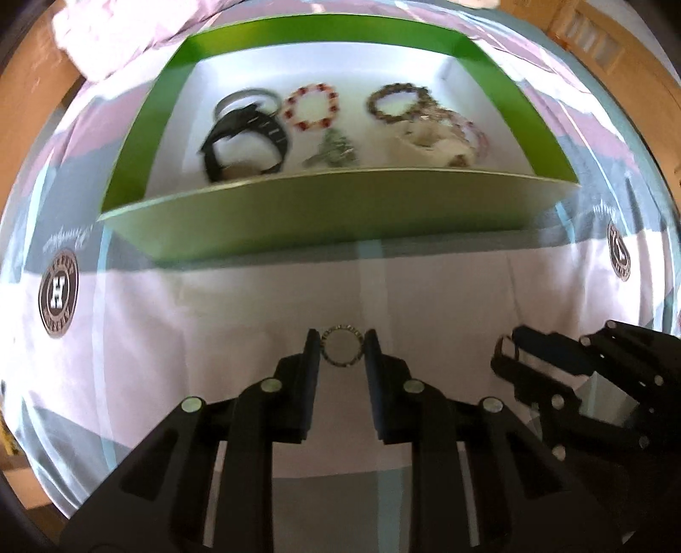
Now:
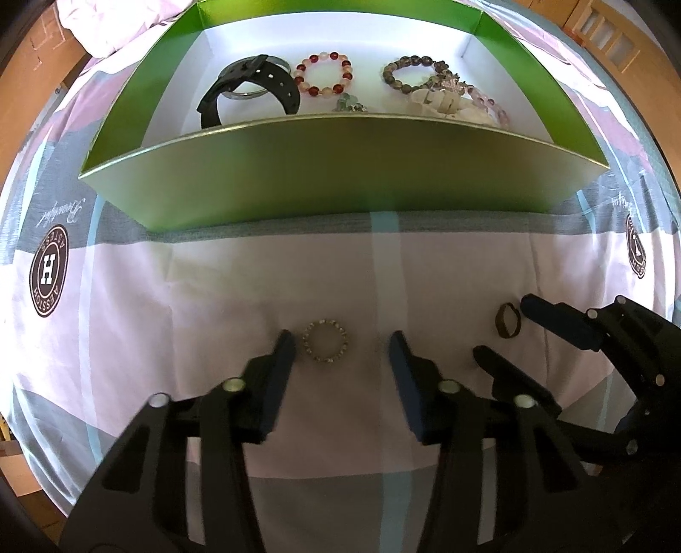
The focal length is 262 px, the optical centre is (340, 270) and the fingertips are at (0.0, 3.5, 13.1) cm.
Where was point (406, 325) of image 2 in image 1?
[390, 340]
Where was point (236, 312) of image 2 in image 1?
[241, 333]
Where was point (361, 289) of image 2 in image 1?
[350, 312]
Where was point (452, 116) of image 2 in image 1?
[427, 151]
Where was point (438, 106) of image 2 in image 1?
[418, 138]
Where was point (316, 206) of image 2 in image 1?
[309, 239]
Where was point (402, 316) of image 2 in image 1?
[386, 333]
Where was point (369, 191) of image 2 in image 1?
[356, 225]
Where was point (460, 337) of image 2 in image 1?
[440, 348]
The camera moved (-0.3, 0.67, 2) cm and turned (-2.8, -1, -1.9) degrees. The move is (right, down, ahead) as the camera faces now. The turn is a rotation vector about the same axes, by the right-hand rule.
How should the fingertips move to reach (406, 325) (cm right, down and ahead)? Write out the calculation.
In image 1: (390, 340)
Lens distortion: too large to triangulate
Estimated depth ≈ 13.0 cm
Right of the camera = (x − centre x) × depth ÷ focal length = (406 − 340) × 13.0 ÷ 262 = 3.3 cm
Down from the camera = (y − centre y) × depth ÷ focal length = (325 − 270) × 13.0 ÷ 262 = 2.7 cm
From the fingertips = (right, down, depth) − fingertips = (3.3, 2.7, 13.0) − (0.0, 3.5, 13.1) = (3.3, -0.8, -0.1) cm
Is that point where the fingertips would close? maybe
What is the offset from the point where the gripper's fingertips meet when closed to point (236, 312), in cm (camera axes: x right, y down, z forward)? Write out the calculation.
In image 1: (241, 333)
Lens distortion: too large to triangulate
Estimated depth ≈ 12.6 cm
Right of the camera ≈ -5.3 cm
Down from the camera ≈ 2.1 cm
From the fingertips = (right, down, depth) − fingertips = (-5.3, 2.1, 12.6) − (0.0, 3.5, 13.1) = (-5.3, -1.4, -0.5) cm
Is that point where the fingertips would close? no
